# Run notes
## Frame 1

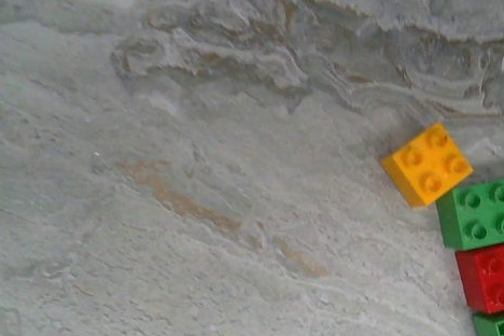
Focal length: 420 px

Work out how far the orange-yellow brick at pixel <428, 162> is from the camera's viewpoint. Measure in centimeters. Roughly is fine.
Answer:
About 21 centimeters
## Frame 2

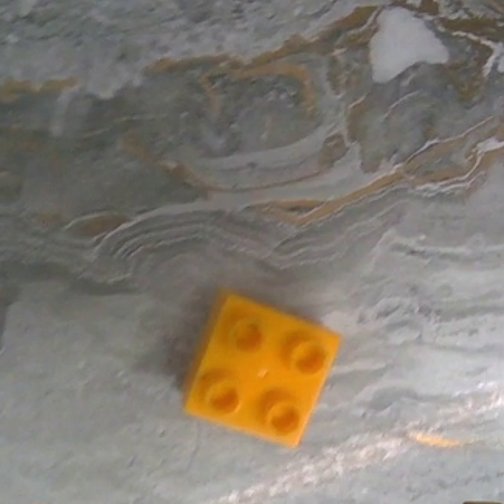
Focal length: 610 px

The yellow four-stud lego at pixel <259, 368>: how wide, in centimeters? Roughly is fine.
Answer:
About 3 centimeters
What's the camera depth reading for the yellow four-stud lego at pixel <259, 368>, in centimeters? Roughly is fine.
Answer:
About 15 centimeters
